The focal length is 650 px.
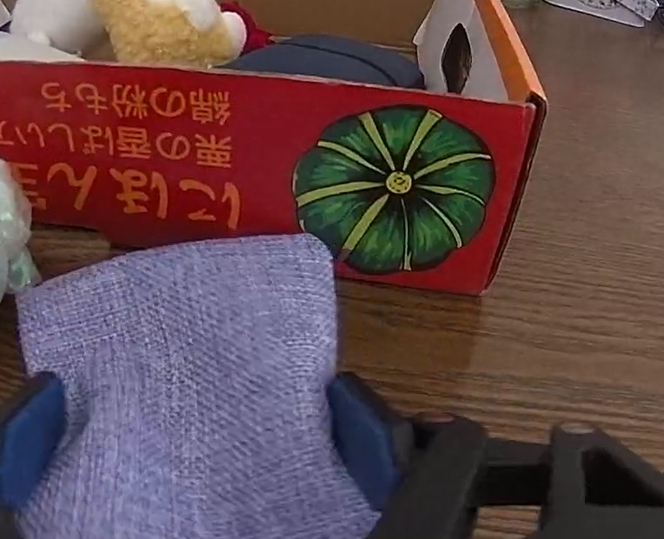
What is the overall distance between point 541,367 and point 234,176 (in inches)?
4.38

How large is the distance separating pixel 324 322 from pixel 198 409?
37 millimetres

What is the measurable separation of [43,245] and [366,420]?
0.15 metres

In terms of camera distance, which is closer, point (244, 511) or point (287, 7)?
point (244, 511)

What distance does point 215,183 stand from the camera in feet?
0.63

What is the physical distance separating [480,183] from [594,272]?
0.08 meters

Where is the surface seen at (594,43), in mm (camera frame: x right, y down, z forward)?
(214, -170, 460)

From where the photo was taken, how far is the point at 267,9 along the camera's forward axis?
1.228ft

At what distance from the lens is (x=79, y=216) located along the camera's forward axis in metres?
0.21

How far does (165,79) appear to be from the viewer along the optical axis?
0.17m

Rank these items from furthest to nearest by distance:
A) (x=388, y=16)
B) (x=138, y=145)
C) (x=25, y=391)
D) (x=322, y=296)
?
(x=388, y=16), (x=138, y=145), (x=322, y=296), (x=25, y=391)

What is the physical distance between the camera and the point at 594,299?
0.725 ft

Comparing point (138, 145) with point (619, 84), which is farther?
point (619, 84)

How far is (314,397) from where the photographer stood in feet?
0.46

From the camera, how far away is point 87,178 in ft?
0.64

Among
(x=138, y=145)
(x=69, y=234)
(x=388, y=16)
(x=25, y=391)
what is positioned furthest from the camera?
(x=388, y=16)

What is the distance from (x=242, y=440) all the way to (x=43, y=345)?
5.8 centimetres

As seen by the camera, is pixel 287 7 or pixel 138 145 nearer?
pixel 138 145

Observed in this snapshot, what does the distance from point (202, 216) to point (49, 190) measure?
54mm

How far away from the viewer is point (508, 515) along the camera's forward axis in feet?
0.48

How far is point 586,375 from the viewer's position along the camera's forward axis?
19.2 centimetres

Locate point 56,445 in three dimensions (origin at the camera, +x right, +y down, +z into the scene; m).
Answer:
(-0.055, 0.037, 0.121)

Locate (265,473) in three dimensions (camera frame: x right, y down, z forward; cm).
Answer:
(-1.3, 4.3, 13.0)
